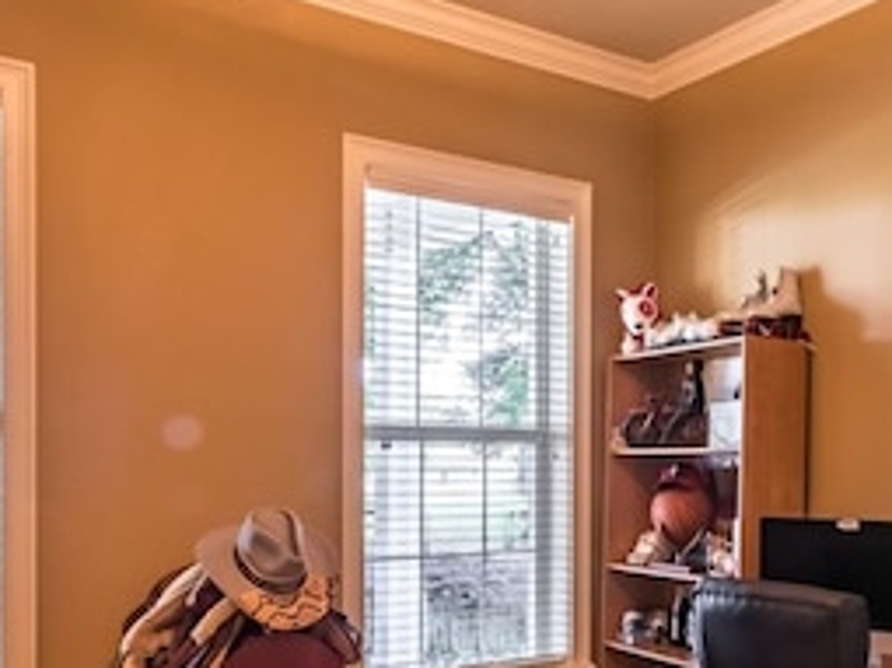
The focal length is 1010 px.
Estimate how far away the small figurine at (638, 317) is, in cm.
372.9
